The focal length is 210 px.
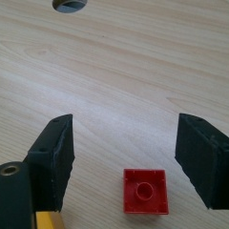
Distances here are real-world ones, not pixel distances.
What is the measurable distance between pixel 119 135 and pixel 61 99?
0.238 feet

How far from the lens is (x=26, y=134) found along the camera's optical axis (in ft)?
0.647

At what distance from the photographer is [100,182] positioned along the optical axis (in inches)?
6.96

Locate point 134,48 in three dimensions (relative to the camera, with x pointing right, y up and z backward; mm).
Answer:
(23, 79, -246)

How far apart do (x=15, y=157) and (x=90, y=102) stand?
0.289 ft

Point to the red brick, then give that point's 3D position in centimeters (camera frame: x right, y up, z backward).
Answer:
[145, 190], at (2.3, -5.7, -15.6)

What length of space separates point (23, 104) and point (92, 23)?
0.137m

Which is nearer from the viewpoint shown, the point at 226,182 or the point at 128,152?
the point at 226,182

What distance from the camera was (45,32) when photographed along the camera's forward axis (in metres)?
0.262

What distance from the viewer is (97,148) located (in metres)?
0.191

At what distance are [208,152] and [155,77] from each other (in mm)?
159

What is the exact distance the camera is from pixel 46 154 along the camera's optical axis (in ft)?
0.224

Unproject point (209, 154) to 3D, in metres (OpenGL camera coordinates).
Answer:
(0.035, -0.015, -0.077)

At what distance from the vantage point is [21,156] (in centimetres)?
18.7

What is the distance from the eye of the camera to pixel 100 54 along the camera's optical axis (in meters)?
0.242

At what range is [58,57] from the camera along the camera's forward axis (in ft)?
0.792

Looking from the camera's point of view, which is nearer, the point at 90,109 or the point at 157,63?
the point at 90,109

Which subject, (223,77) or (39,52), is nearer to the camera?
(223,77)
